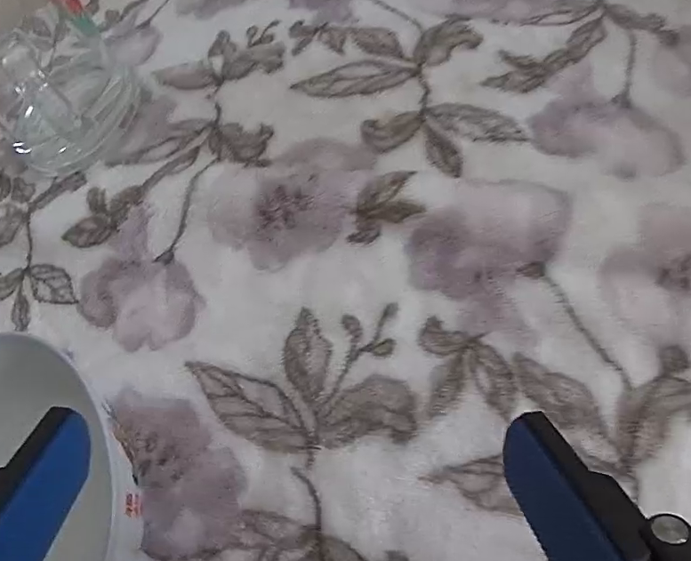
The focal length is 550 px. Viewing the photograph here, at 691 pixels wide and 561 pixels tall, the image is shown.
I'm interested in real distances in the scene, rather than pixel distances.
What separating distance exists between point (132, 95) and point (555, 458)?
274 mm

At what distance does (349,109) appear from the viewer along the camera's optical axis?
239 mm

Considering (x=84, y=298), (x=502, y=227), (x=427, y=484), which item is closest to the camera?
(x=427, y=484)

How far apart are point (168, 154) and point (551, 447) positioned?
0.226 meters

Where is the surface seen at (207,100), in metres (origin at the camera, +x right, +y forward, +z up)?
(-0.070, 0.264, 0.092)

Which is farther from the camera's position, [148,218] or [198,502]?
[148,218]

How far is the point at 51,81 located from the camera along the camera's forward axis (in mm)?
223

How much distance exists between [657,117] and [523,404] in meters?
0.138

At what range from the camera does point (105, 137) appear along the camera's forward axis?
0.864ft

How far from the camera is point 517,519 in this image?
15.4 centimetres

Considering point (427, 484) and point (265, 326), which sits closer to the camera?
point (427, 484)

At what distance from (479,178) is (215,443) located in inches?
5.57

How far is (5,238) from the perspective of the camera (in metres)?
0.256

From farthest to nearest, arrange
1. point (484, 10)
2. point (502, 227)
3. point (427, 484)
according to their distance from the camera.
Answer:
point (484, 10)
point (502, 227)
point (427, 484)

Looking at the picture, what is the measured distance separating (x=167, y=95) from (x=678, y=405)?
27.9 cm

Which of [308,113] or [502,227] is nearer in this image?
[502,227]

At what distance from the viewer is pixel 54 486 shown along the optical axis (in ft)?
0.284

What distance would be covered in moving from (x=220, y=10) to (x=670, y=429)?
1.049 ft

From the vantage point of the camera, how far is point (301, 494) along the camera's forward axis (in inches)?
6.78

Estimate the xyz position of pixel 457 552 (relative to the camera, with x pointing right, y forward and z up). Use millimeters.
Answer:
(36, 154, -85)

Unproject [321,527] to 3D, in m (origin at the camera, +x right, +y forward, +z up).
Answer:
(-0.006, 0.166, -0.081)

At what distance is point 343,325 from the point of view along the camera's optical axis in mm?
195

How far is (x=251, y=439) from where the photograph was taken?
185 mm
